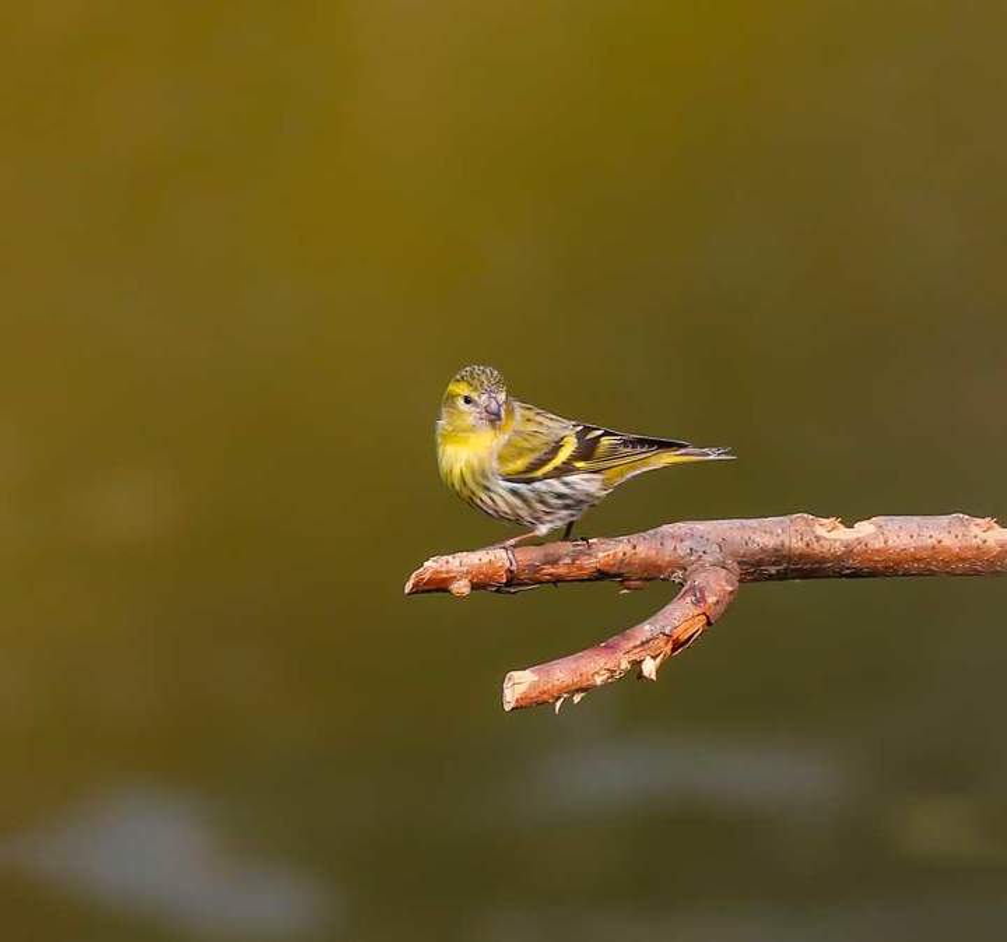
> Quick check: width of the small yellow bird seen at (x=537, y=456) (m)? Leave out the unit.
0.048
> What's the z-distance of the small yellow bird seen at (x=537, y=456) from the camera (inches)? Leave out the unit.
30.5
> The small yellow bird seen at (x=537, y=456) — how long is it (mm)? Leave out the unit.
110
